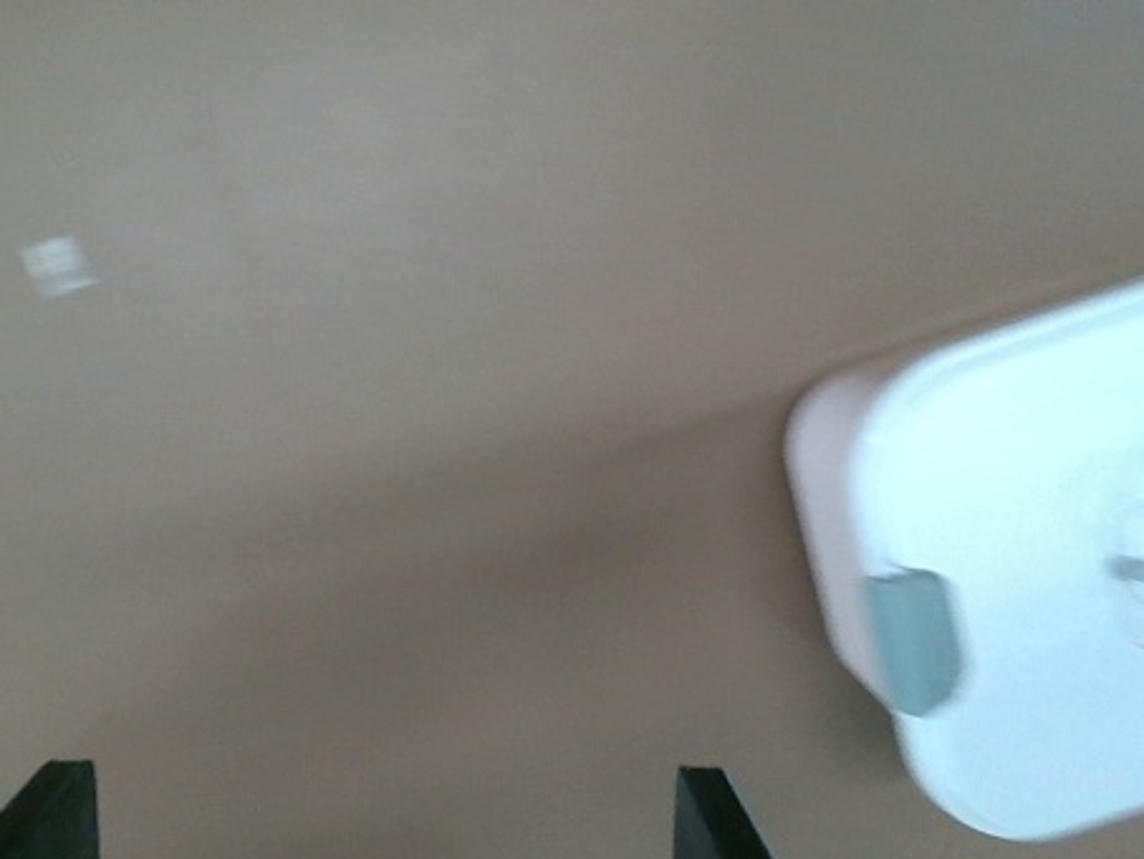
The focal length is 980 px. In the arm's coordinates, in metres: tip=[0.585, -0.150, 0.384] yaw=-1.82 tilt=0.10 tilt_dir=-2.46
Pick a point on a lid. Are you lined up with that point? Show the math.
Lid: at (1054, 476)
Spot straight below the gripper: (376, 427)
Gap right in the picture ~ 0.316 m
Gap up in the picture ~ -0.016 m
Picture right, in the arm's axes = (cos(yaw), sin(yaw)) = (cos(-1.82), sin(-1.82)) = (-0.247, -0.969)
Picture up, in the arm's axes = (-sin(yaw), cos(yaw)) = (0.969, -0.247)
Move = gap right * picture right + gap up * picture up = 0.316 * (-0.247, -0.969) + (-0.016) * (0.969, -0.247) = (-0.094, -0.302) m
New position = tip + move = (0.585, -0.150) + (-0.094, -0.302) = (0.491, -0.452) m
Distance to move = sqrt((-0.094)**2 + (-0.302)**2) = 0.316 m
Lined up (within 0.02 m)? 0.316 >= 0.02, so no
